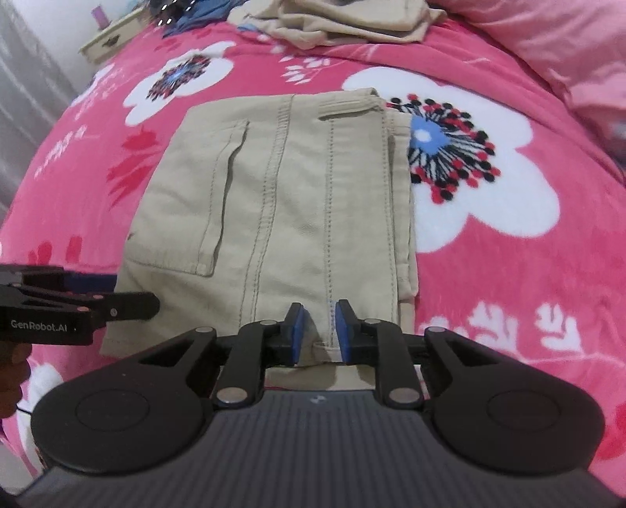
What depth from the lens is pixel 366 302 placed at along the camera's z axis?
152 mm

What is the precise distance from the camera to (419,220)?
21.2 centimetres

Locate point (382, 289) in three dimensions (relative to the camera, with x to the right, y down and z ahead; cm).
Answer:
(3.4, 2.4, 15.4)

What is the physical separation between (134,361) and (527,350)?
22.1 centimetres

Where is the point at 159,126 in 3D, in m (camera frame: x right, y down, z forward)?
(-0.220, -0.163, 0.332)

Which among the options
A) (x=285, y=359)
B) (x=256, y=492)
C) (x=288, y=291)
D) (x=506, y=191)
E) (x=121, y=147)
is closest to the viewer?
(x=256, y=492)

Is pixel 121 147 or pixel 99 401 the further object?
pixel 121 147

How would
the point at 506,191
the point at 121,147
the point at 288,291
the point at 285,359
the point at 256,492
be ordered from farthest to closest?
the point at 121,147, the point at 506,191, the point at 288,291, the point at 285,359, the point at 256,492

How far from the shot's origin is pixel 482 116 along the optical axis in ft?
0.813

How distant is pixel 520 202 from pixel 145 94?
55.7cm

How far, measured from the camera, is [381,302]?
151 mm

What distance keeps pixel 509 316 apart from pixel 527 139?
18.6 centimetres

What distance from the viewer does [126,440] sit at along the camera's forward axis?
3.7 cm

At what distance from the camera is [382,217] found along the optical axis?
171 mm

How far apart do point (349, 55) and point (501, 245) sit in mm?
279

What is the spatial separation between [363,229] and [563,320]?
174 mm

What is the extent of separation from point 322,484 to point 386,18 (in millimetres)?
428

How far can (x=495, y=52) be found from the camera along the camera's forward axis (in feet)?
0.925

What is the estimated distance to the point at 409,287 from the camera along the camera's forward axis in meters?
0.176

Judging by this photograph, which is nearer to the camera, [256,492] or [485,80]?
[256,492]

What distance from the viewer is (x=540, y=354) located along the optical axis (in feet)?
0.504

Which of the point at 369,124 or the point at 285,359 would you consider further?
the point at 369,124

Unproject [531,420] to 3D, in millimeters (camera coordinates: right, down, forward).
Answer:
(44, 36, 40)
